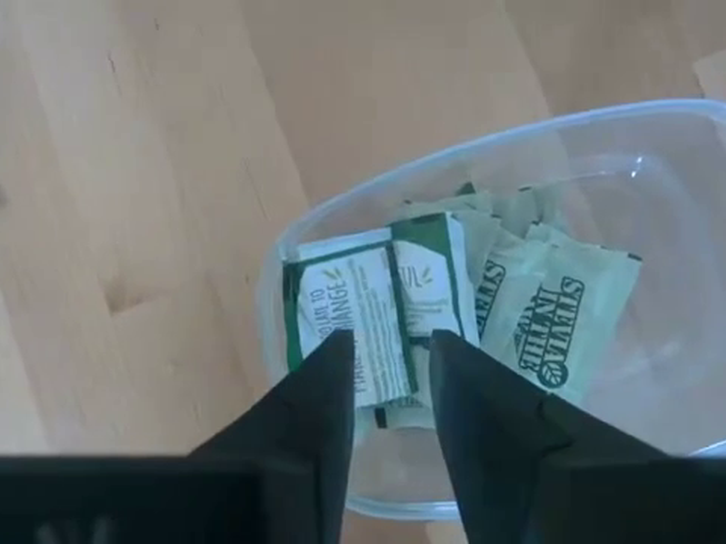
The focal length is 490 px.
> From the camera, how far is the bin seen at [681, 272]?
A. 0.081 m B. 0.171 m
B
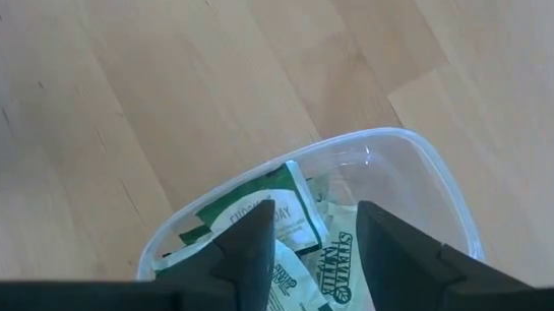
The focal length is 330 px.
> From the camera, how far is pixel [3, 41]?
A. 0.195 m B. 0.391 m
A
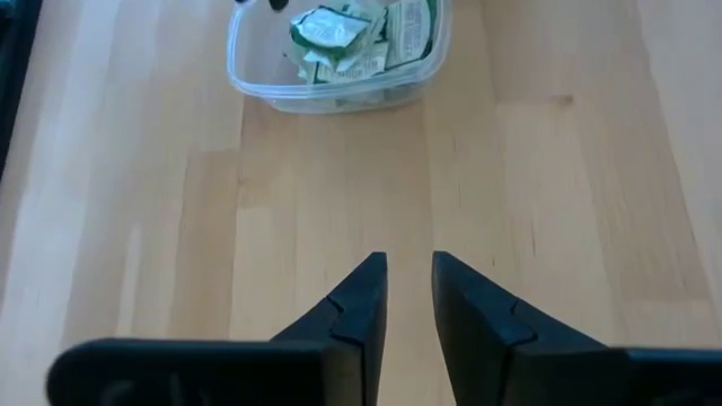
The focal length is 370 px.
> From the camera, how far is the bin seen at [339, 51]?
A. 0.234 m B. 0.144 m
A
